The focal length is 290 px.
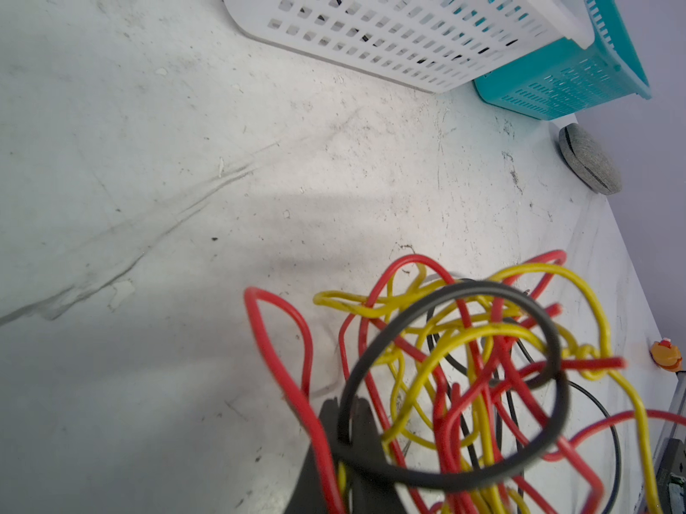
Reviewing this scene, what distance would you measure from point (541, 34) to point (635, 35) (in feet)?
1.901

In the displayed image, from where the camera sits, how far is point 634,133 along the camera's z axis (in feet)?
1.728

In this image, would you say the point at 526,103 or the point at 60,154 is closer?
the point at 60,154

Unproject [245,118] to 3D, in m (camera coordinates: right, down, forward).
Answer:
(-0.052, -0.069, 0.154)

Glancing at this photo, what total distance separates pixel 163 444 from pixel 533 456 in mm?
115

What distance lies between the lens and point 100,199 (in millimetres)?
112

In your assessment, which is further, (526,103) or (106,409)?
(526,103)

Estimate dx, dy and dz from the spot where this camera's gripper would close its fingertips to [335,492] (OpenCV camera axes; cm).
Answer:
(-0.2, -0.5, -3.6)

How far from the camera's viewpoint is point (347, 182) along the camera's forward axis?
182 millimetres

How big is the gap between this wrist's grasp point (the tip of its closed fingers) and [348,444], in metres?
0.021

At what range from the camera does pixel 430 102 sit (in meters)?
0.261

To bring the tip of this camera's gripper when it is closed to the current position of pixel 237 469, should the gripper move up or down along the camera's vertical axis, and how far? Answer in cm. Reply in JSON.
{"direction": "down", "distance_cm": 2.7}

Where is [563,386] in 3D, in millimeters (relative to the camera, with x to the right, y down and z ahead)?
(60, 33, 78)

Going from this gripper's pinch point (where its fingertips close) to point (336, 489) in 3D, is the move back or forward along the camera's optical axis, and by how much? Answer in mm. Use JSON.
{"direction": "back", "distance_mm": 35}

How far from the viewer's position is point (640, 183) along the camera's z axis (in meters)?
0.527

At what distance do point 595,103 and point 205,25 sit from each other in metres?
0.456

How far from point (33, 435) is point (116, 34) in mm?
149

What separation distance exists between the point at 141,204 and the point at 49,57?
0.063m

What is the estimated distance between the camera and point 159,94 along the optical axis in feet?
0.437

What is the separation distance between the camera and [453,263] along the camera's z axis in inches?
8.67

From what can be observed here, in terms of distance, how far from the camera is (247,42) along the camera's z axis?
0.167 meters

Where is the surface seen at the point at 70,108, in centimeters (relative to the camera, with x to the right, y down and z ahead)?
(-10.6, -5.4, 11.4)

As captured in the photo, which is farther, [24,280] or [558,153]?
[558,153]

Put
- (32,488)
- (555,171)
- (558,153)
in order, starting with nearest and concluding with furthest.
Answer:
(32,488) → (555,171) → (558,153)

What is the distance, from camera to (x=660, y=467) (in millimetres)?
340

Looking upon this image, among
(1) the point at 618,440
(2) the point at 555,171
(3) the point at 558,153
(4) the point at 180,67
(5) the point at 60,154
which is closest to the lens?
(5) the point at 60,154

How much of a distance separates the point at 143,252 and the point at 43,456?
2.53 inches
